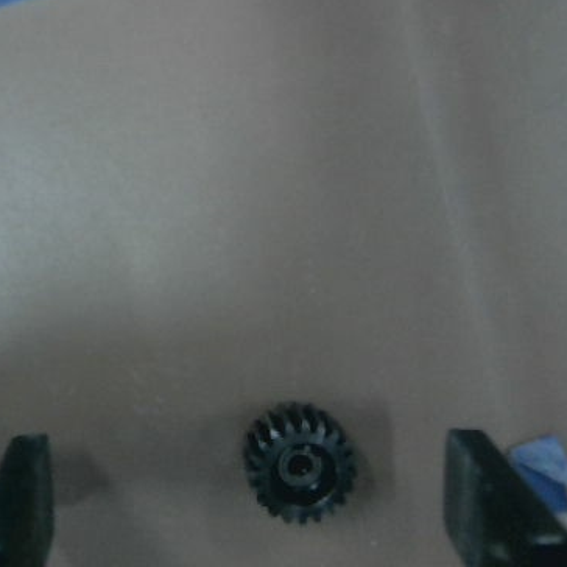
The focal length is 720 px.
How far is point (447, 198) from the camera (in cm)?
15.1
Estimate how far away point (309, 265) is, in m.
0.151
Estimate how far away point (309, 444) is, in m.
0.148
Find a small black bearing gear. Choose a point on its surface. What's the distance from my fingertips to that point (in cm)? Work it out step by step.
Where the fingertips would meet: at (244, 455), depth: about 16.0 cm
Small black bearing gear: at (296, 454), depth: about 14.8 cm
Ahead = object depth - fingertip depth = 14.8 - 16.0 = -1.2 cm
Right of the fingertips: about 1.0 cm
Down from the fingertips: about -0.5 cm
Straight-line distance = sqrt(ahead^2 + right^2 + down^2) = sqrt((-1.2)^2 + 1.0^2 + (-0.5)^2) = 1.6 cm
